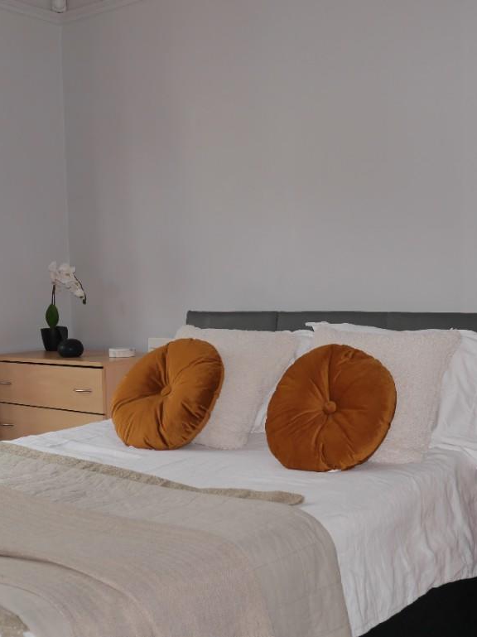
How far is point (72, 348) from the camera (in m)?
3.687
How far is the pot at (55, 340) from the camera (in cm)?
407.1
